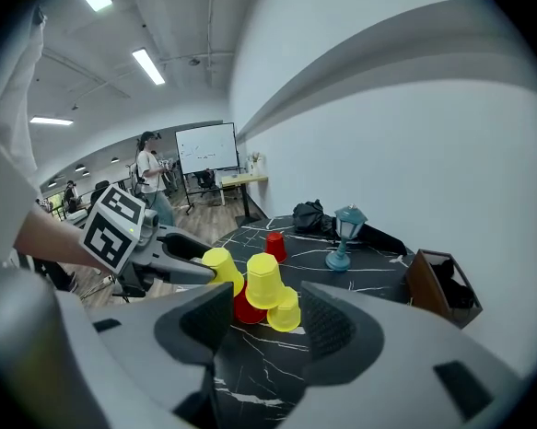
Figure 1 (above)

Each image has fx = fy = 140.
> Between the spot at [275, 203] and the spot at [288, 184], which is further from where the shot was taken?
Probably the spot at [275, 203].
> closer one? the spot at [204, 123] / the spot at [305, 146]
The spot at [305, 146] sits closer.
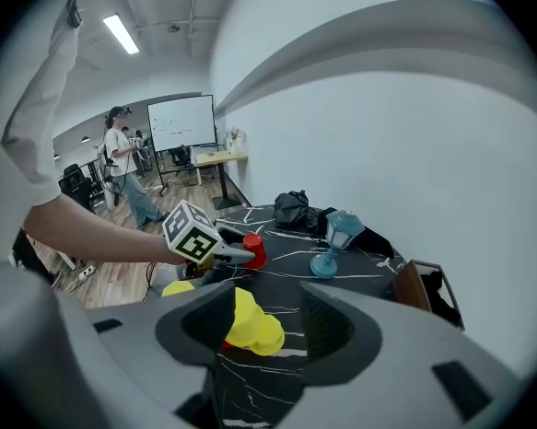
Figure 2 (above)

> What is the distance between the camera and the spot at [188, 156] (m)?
Maybe 2.79 metres.
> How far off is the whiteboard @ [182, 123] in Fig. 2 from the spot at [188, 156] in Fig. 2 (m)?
Straight line: 0.97 metres.
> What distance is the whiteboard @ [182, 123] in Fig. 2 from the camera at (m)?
About 1.92 metres.
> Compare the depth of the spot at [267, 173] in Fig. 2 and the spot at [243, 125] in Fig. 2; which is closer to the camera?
The closer one is the spot at [267, 173] in Fig. 2.
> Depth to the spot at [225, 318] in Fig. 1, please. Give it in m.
Estimated at 0.08 metres.
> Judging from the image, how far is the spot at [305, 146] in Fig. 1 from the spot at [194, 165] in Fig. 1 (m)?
That's roughly 2.37 metres.
